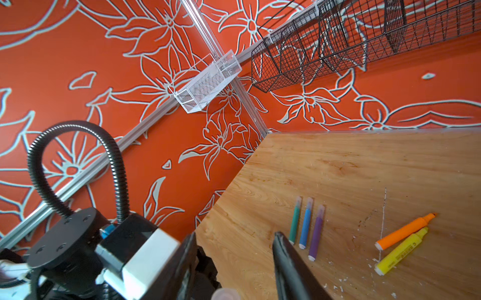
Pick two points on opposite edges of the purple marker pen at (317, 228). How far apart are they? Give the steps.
Physical size: about 13.4 cm
Opposite edges: (311, 260), (323, 205)
Size in the image = sqrt((323 - 311)^2 + (260 - 205)^2) = 56 px
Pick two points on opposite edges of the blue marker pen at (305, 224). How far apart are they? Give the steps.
Physical size: about 13.4 cm
Opposite edges: (301, 249), (311, 198)
Size in the image = sqrt((311 - 301)^2 + (249 - 198)^2) = 52 px
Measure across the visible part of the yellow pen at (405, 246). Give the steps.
Physical size: about 12.4 cm
Opposite edges: (376, 272), (428, 228)
Size in the image = sqrt((428 - 376)^2 + (272 - 228)^2) = 68 px
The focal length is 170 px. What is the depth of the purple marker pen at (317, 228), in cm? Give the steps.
Depth = focal length * physical size / size in the image = 170 * 13.4 / 56 = 40.7 cm
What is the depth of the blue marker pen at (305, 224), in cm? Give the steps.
Depth = focal length * physical size / size in the image = 170 * 13.4 / 52 = 43.8 cm
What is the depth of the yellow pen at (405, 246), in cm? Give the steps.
Depth = focal length * physical size / size in the image = 170 * 12.4 / 68 = 31.0 cm
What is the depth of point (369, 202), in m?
0.405
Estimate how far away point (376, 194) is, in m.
0.408
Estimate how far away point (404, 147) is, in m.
0.449
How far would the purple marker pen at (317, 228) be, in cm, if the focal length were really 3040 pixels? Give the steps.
Depth = focal length * physical size / size in the image = 3040 * 13.4 / 56 = 727.4 cm
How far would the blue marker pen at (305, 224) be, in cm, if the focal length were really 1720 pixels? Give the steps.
Depth = focal length * physical size / size in the image = 1720 * 13.4 / 52 = 443.2 cm
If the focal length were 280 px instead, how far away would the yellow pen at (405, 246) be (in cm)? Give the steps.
Depth = focal length * physical size / size in the image = 280 * 12.4 / 68 = 51.1 cm
